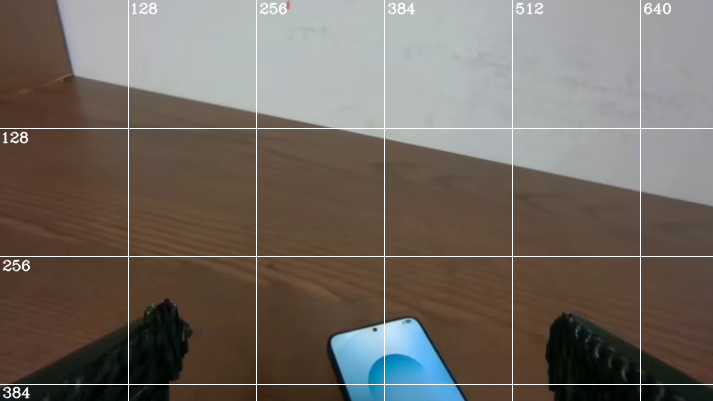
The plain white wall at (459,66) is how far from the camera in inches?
21.3 in
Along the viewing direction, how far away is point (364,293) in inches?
13.0 in
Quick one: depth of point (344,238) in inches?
15.3 in
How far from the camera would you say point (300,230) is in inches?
15.3 in
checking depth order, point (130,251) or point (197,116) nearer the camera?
point (130,251)
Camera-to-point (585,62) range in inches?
20.3 in
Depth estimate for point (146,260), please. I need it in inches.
12.8 in
